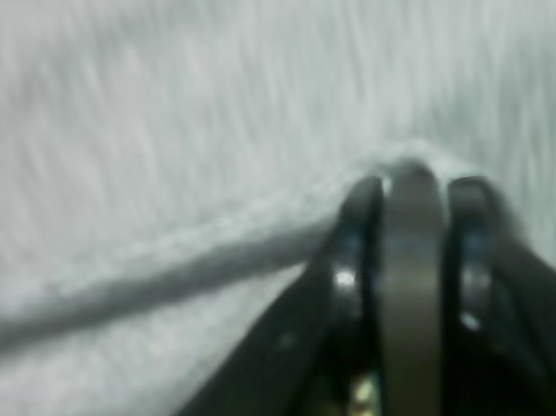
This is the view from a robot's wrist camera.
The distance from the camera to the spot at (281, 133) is 17.2 centimetres.
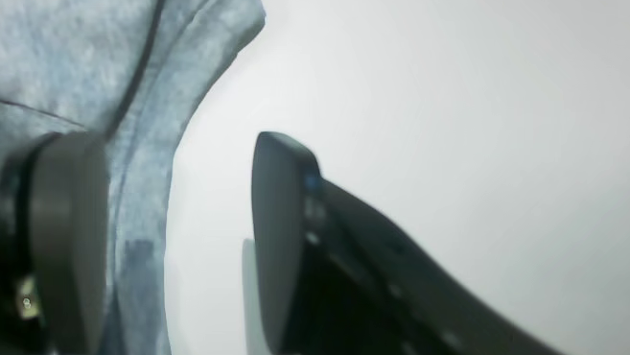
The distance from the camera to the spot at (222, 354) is 17.8 centimetres.
